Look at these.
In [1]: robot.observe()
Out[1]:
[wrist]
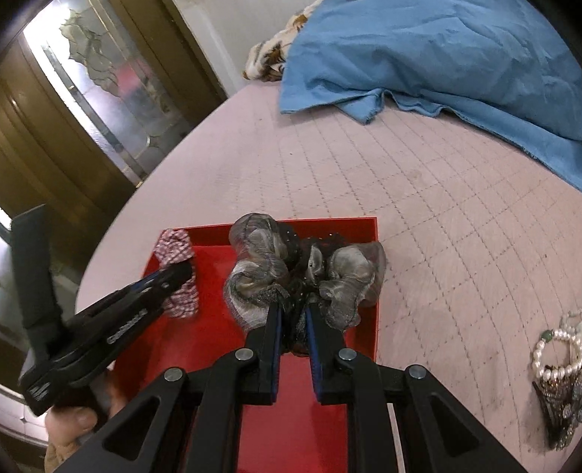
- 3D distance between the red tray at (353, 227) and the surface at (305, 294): 8.6 centimetres
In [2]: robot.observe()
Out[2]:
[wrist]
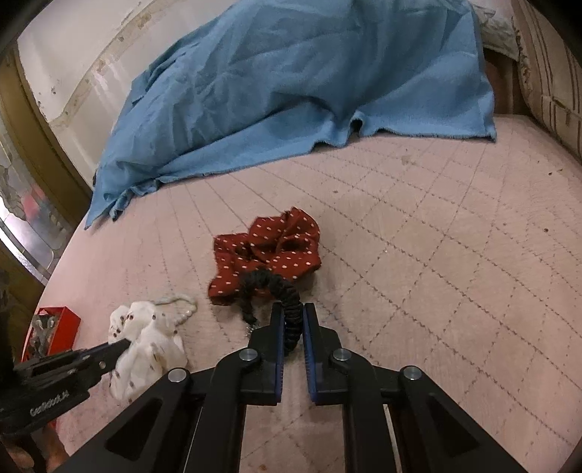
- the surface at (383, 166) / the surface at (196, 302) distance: 23.4 centimetres
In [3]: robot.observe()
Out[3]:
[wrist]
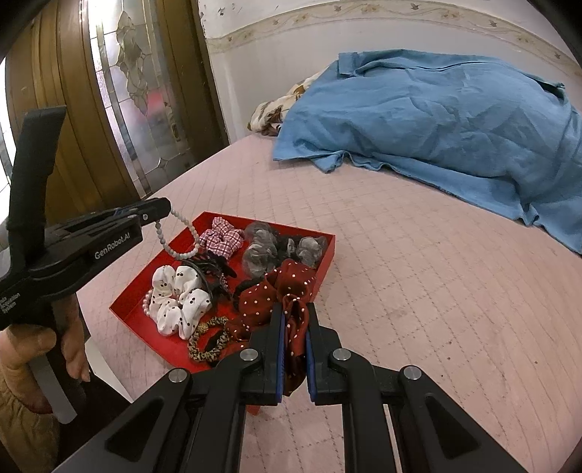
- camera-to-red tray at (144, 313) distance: 26.3 centimetres
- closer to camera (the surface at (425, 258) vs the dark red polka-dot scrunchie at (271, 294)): the dark red polka-dot scrunchie at (271, 294)
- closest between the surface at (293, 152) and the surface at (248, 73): the surface at (293, 152)
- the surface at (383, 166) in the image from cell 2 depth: 22.9 centimetres
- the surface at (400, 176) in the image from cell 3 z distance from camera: 49.4 centimetres
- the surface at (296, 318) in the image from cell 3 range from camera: 10.8 centimetres
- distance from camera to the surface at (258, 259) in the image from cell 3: 26.7 centimetres
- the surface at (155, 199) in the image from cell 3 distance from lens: 18.0 centimetres
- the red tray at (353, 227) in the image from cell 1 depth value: 18.2 centimetres
